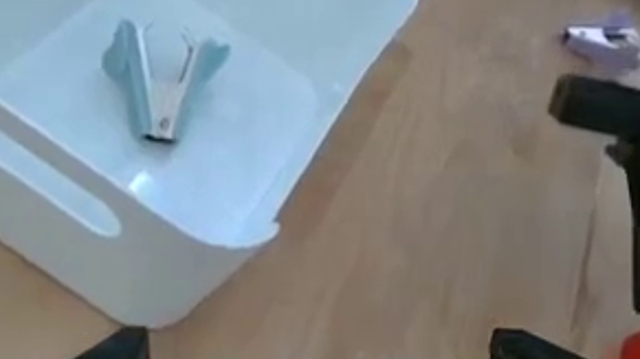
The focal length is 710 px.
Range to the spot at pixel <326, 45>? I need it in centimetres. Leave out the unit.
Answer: 36.5
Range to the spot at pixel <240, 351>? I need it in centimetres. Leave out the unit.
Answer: 27.5
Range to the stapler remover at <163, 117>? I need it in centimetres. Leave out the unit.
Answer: 30.0
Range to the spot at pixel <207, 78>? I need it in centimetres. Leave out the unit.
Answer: 32.2
